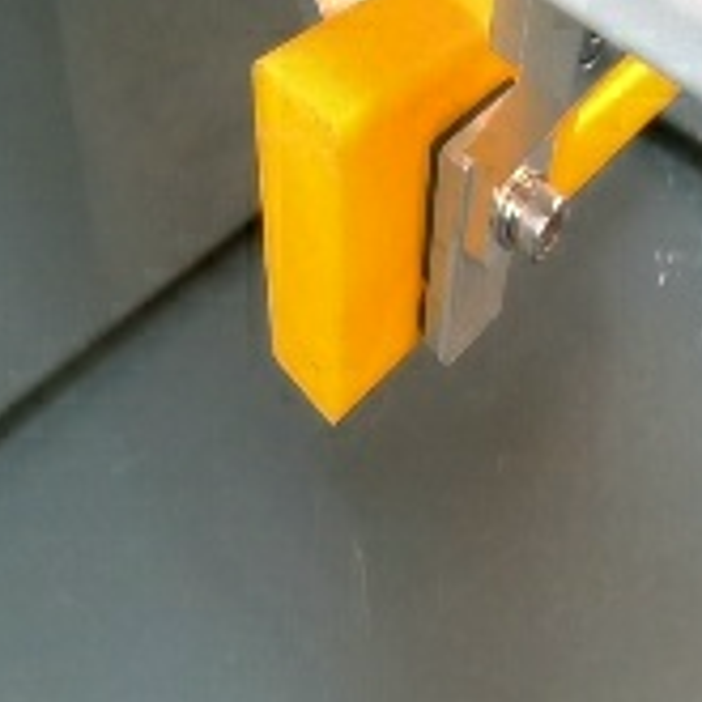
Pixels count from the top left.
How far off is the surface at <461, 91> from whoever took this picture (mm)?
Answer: It's roughly 119 mm from the lens.
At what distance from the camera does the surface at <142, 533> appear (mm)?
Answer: The depth is 170 mm.
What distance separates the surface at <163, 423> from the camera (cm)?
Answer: The depth is 18.8 cm.
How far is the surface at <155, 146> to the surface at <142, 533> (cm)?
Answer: I'd say 8.9 cm.
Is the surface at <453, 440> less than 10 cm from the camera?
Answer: no
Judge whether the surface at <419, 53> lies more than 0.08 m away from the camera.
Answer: yes
